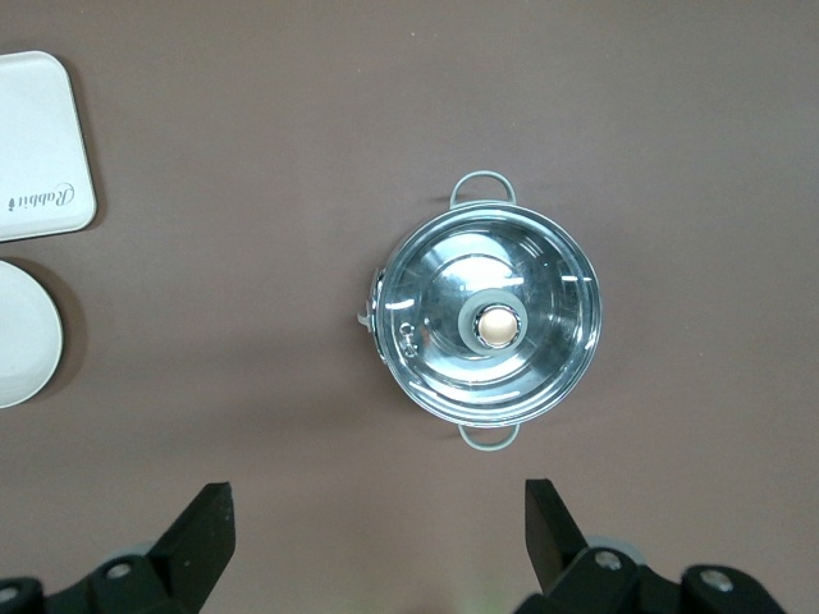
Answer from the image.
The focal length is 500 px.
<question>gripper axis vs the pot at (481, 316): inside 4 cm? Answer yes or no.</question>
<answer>no</answer>
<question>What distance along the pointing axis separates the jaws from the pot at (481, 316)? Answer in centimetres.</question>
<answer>31.8 cm ahead.</answer>
